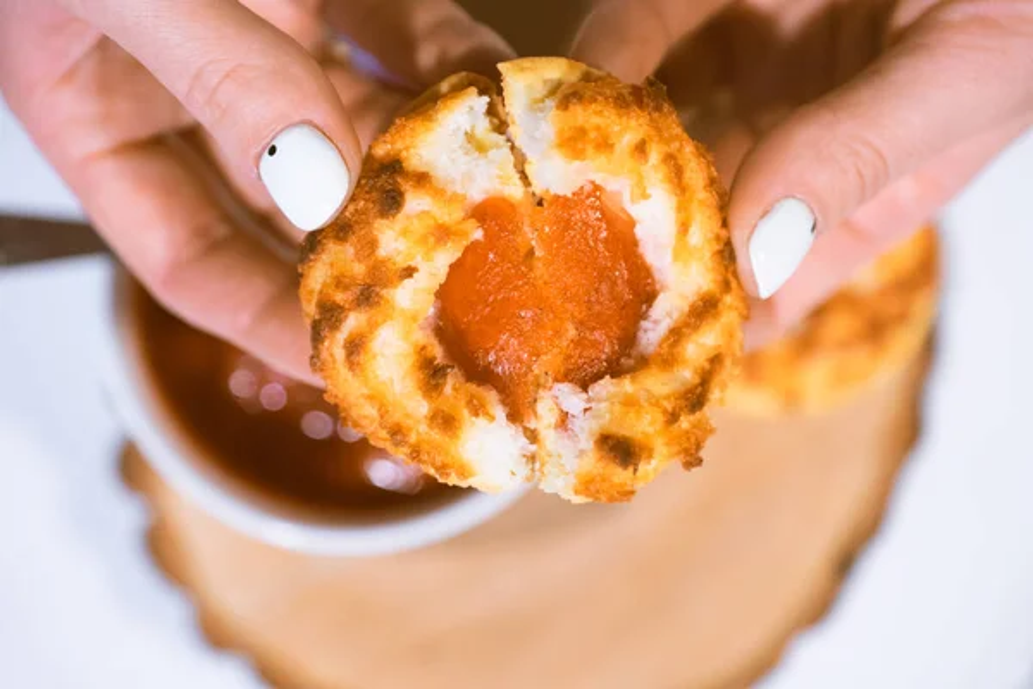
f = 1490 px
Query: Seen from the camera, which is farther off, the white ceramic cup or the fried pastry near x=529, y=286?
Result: Of the white ceramic cup and the fried pastry near x=529, y=286, the one sitting further away is the white ceramic cup.
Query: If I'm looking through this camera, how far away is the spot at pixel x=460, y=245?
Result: Seen from the camera, the spot at pixel x=460, y=245 lies at a depth of 21.6 cm.
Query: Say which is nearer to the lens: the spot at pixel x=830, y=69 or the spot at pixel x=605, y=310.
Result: Of the spot at pixel x=830, y=69 and the spot at pixel x=605, y=310, nearest the camera position is the spot at pixel x=605, y=310.
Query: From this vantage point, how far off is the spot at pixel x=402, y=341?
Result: The range from the camera to the spot at pixel x=402, y=341 is 21.6 cm.
